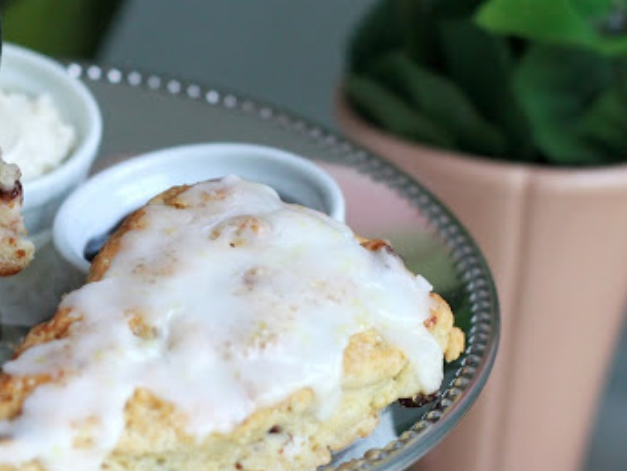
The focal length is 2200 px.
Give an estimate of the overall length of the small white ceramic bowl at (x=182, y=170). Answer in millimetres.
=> Approx. 59 millimetres
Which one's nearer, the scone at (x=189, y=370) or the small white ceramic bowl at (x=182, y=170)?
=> The scone
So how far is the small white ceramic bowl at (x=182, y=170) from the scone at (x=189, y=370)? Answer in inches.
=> Approx. 3.5 inches
